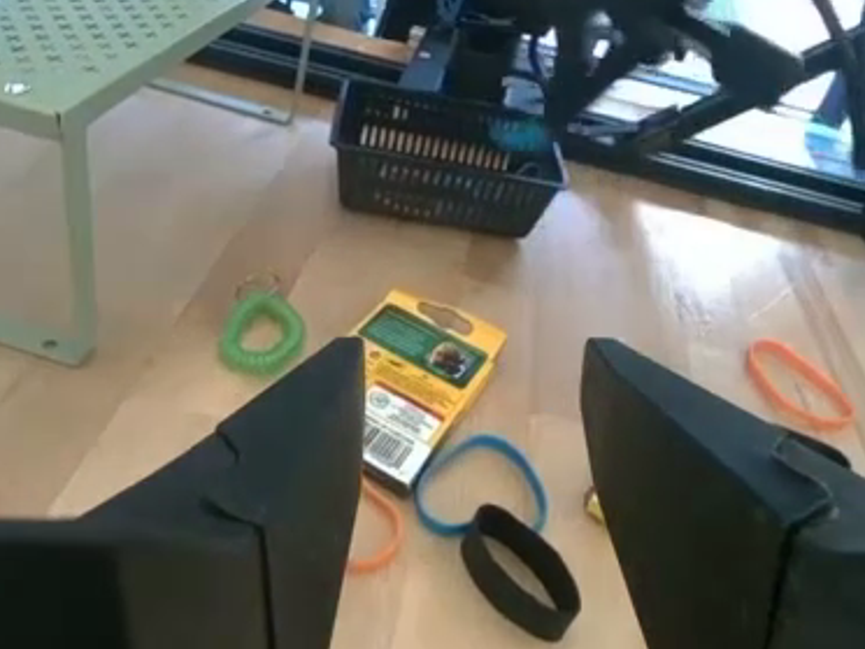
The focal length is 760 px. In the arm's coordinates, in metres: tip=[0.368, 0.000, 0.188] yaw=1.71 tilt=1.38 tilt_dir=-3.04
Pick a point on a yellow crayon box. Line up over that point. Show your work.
Yellow crayon box: pixel (433, 347)
Going straight down, the gripper lands: below the picture
Error right in the picture ~ 0.042 m
Error up in the picture ~ 0.223 m
Picture right, in the arm's axes = (cos(yaw), sin(yaw)) = (cos(1.71), sin(1.71)) = (-0.139, 0.990)
Picture up, in the arm's axes = (-sin(yaw), cos(yaw)) = (-0.990, -0.139)
Move = error right * picture right + error up * picture up = 0.042 * (-0.139, 0.990) + 0.223 * (-0.990, -0.139) = (-0.227, 0.011) m
Target = tip + move = (0.368, 0.000) + (-0.227, 0.011) = (0.141, 0.011) m
Length of the move = sqrt((-0.227)**2 + 0.011**2) = 0.227 m
Lined up to begin with (within 0.02 m)? 0.227 >= 0.02, so no
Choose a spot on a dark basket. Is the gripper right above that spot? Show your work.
Dark basket: pixel (424, 168)
Going straight down, the gripper lands: below the picture
Error right in the picture ~ 0.030 m
Error up in the picture ~ 0.344 m
Picture right, in the arm's axes = (cos(yaw), sin(yaw)) = (cos(1.71), sin(1.71)) = (-0.139, 0.990)
Picture up, in the arm's axes = (-sin(yaw), cos(yaw)) = (-0.990, -0.139)
Move = error right * picture right + error up * picture up = 0.030 * (-0.139, 0.990) + 0.344 * (-0.990, -0.139) = (-0.345, -0.018) m
Target = tip + move = (0.368, 0.000) + (-0.345, -0.018) = (0.023, -0.018) m
Length of the move = sqrt((-0.345)**2 + (-0.018)**2) = 0.345 m
Lined up (within 0.02 m)? 0.345 >= 0.02, so no
